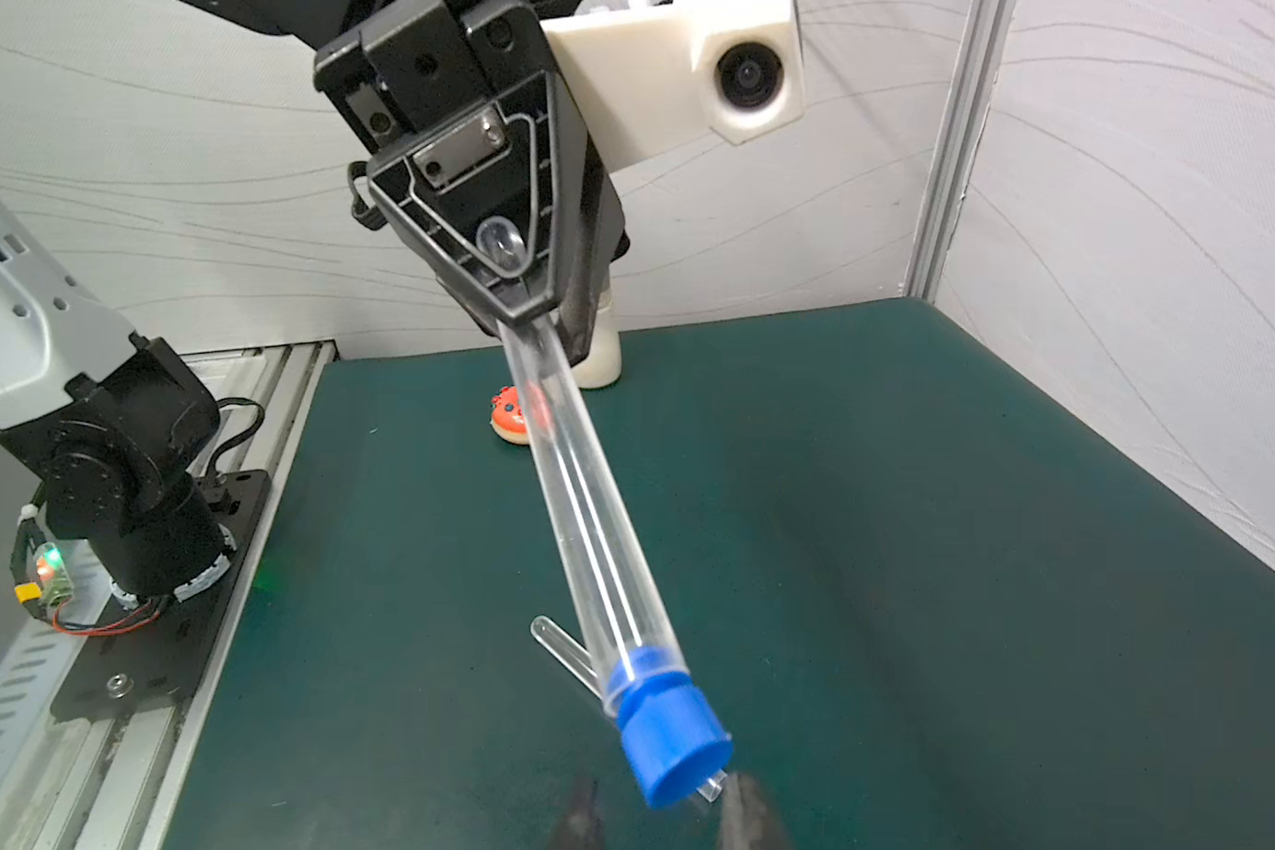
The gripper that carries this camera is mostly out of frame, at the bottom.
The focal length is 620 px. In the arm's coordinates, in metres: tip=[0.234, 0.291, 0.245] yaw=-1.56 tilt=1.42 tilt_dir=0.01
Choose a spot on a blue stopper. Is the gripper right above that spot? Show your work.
Blue stopper: at (675, 746)
Where the gripper would land: (660, 814)
Gap right in the picture ≈ 0.002 m
Gap up in the picture ≈ 0.005 m
Picture right, in the arm's axes = (cos(yaw), sin(yaw)) = (cos(-1.56), sin(-1.56)) = (0.011, -1.000)
Picture up, in the arm's axes = (-sin(yaw), cos(yaw)) = (1.000, 0.011)
Move = gap right × picture right + gap up × picture up = 0.002 × (0.011, -1.000) + 0.005 × (1.000, 0.011) = (0.005, -0.002) m
Goal = tip + move = (0.234, 0.291) + (0.005, -0.002) = (0.239, 0.289) m
Distance to move = √(0.005² + (-0.002)²) = 0.005 m
Lined up (within 0.02 m)? 0.005 < 0.02, so yes
